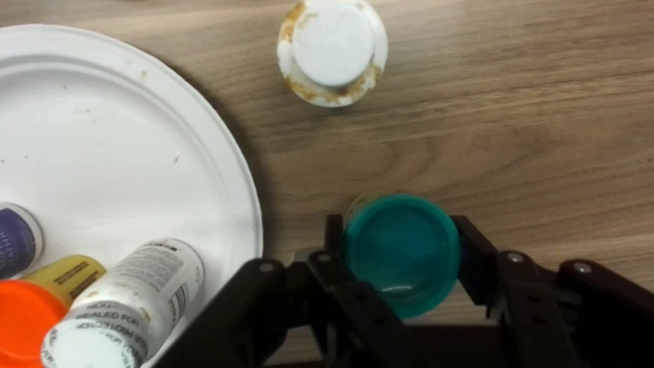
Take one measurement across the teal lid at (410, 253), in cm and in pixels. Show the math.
Real size ≈ 5.0 cm
Endpoints: (361, 209), (451, 290)
Apparent size = √((451 - 361)² + (290 - 209)²) = 121 px
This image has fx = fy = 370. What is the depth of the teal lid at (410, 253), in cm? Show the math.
Distance = focal length × real size / apparent size = 370 × 5.0 / 121 = 15.3 cm
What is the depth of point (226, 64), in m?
0.213
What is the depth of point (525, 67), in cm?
21.4
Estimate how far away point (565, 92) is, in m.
0.217
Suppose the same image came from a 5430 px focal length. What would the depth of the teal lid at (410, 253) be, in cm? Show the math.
Distance = focal length × real size / apparent size = 5430 × 5.0 / 121 = 224.4 cm
